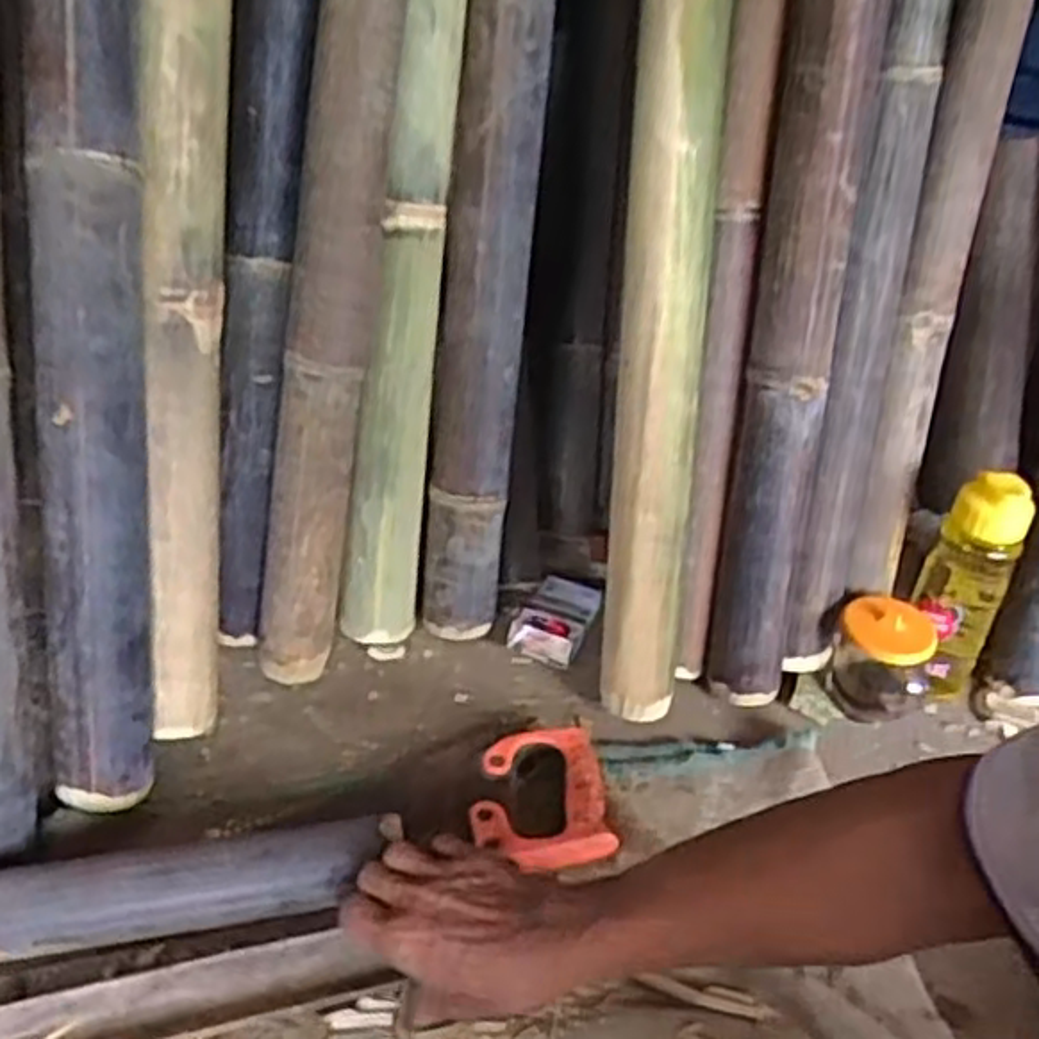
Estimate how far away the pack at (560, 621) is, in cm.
98.4
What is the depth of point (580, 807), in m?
0.798
